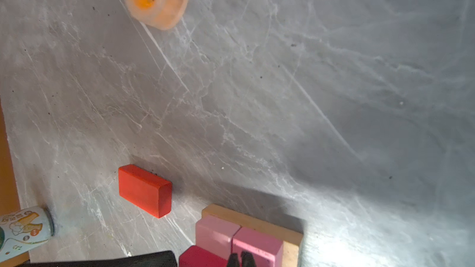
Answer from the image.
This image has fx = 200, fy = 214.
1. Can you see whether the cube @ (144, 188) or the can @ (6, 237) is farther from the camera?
The can.
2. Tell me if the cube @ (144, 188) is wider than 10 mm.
Yes.
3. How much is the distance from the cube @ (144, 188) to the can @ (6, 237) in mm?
Approx. 304 mm.
